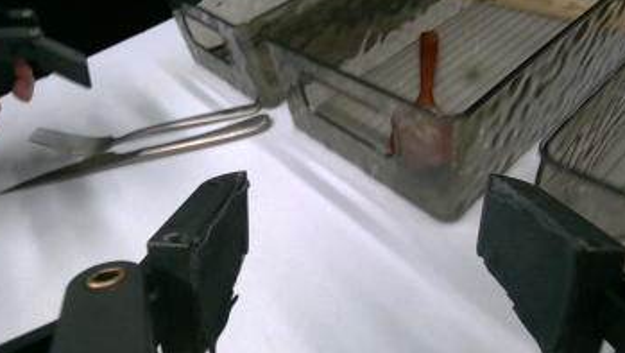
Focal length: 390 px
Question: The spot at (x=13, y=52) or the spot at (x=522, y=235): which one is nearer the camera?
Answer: the spot at (x=522, y=235)

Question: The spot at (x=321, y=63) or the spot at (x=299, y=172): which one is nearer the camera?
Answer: the spot at (x=321, y=63)

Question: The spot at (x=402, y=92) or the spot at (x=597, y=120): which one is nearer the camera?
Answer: the spot at (x=597, y=120)

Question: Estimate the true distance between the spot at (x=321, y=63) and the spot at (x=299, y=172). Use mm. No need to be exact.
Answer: approx. 82 mm

